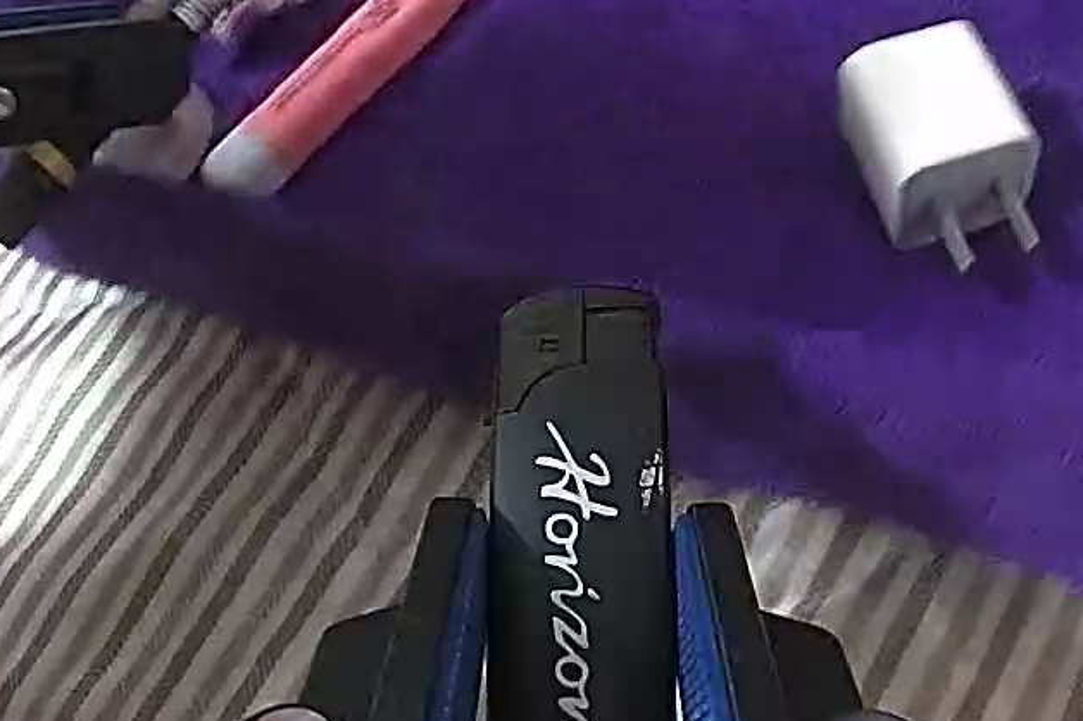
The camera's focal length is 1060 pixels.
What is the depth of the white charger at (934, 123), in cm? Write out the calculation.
Real size ≈ 3.7 cm
Edges: (895, 35), (981, 229)
Apparent size = √((981 - 895)² + (229 - 35)²) = 212 px
Depth = focal length · real size / apparent size = 1060 · 3.7 / 212 = 18.5 cm
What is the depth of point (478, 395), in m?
0.185
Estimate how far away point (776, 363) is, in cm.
14.6
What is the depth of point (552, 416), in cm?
12.4
